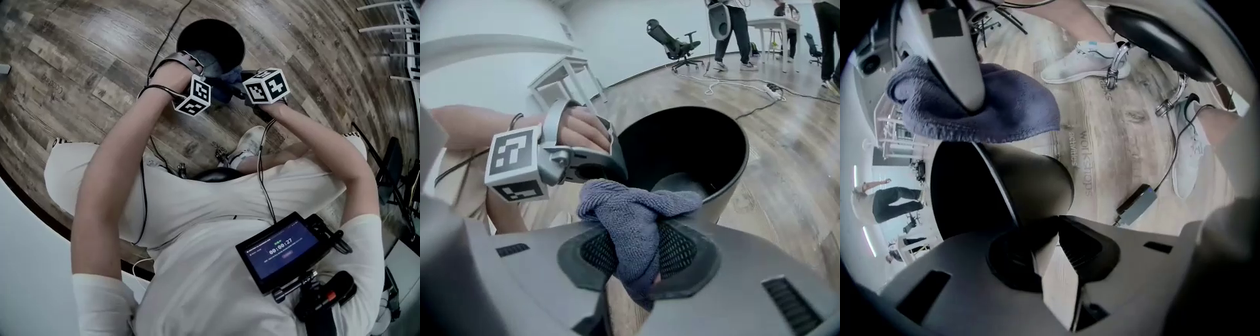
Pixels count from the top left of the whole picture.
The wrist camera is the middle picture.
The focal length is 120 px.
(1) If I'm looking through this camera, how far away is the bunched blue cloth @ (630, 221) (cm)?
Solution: 7.2cm.
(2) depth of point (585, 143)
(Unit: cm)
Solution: 13.6cm.
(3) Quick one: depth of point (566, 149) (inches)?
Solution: 4.8in.
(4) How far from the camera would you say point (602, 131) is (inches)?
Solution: 6.5in.
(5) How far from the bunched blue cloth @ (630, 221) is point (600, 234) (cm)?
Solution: 2.1cm.
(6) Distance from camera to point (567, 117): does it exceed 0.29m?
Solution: No.
